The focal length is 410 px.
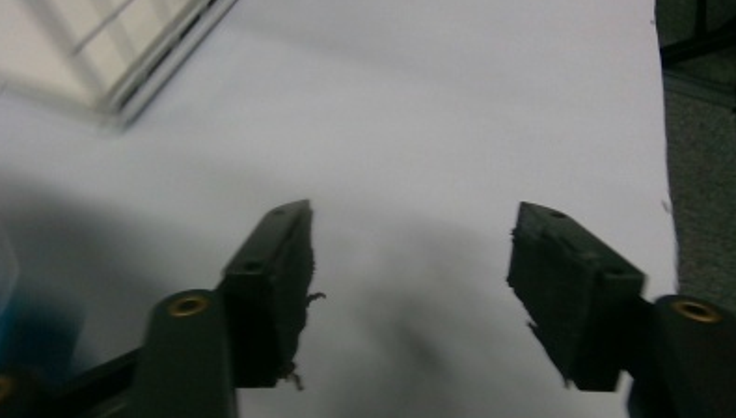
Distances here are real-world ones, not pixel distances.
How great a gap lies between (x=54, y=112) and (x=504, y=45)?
0.214 metres

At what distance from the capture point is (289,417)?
0.123m

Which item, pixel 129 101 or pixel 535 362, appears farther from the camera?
pixel 129 101

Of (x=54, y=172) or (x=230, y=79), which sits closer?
(x=54, y=172)

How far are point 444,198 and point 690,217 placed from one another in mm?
1056

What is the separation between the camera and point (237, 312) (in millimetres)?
69

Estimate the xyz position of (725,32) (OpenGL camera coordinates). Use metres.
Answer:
(0.971, 0.478, -1.090)

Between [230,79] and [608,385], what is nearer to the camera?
[608,385]

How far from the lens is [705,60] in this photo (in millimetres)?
1204

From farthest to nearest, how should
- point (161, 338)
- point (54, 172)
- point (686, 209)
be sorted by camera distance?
point (686, 209) → point (54, 172) → point (161, 338)

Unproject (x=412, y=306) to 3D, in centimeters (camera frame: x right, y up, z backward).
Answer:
(1.6, -3.4, -14.2)

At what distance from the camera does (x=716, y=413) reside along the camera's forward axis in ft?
0.152

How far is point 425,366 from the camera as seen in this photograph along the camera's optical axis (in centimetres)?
13.3

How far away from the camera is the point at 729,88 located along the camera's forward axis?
1154 mm

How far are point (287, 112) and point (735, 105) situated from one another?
1443 millimetres

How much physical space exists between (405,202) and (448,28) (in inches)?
4.38

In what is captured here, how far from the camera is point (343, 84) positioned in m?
0.192

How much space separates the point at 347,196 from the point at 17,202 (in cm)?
12.4

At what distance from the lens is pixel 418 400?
12.8 centimetres

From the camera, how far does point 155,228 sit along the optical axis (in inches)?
5.94

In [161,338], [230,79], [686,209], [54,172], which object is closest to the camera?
[161,338]

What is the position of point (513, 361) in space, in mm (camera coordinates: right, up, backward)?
(49, -51, -135)
